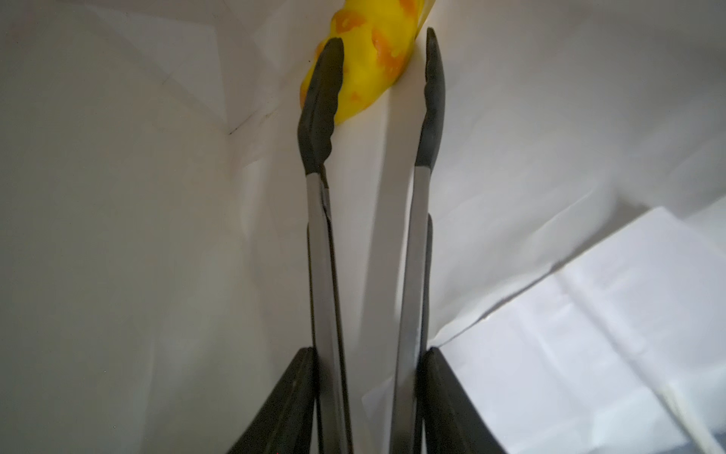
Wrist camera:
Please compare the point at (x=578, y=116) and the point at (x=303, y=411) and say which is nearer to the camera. point at (x=303, y=411)
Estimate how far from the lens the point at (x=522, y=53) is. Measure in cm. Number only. 16.8
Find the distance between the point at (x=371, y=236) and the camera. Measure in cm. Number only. 19.9
